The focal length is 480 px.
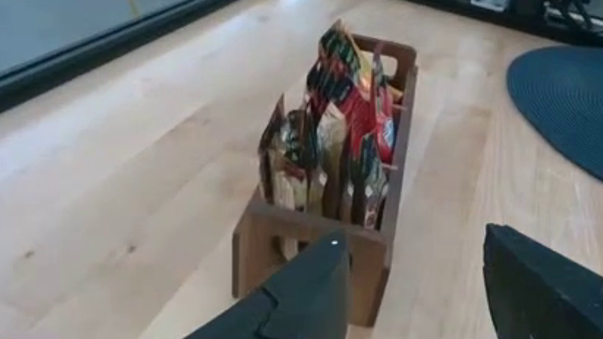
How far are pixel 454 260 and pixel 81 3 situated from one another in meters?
2.82

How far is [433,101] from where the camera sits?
0.46 m

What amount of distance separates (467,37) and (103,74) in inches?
17.19

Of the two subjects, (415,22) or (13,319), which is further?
(415,22)

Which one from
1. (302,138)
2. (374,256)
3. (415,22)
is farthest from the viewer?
(415,22)

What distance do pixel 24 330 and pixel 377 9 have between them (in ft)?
1.84

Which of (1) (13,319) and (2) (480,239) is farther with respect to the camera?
(2) (480,239)

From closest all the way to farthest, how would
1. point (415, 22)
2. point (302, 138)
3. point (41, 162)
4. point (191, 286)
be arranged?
point (302, 138), point (191, 286), point (41, 162), point (415, 22)

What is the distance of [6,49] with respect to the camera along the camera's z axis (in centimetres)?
217.3

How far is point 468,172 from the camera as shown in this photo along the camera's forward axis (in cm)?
36.8

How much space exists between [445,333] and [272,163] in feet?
0.43

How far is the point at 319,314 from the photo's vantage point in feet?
0.24

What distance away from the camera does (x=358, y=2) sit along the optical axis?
2.192 ft

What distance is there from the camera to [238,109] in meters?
0.41

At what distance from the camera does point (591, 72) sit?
545 millimetres

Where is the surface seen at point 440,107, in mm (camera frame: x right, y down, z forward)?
(136, -60, 448)

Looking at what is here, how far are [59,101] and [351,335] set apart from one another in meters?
0.30

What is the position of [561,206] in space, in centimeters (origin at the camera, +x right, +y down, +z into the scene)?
(20.1, 2.9, 34.3)

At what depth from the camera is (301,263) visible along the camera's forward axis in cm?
8.6

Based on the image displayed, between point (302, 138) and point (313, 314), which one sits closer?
point (313, 314)

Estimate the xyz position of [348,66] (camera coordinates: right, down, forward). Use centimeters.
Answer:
(3.0, -6.4, 29.4)

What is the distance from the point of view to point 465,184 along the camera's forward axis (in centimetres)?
35.7

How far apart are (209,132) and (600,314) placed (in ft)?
1.14
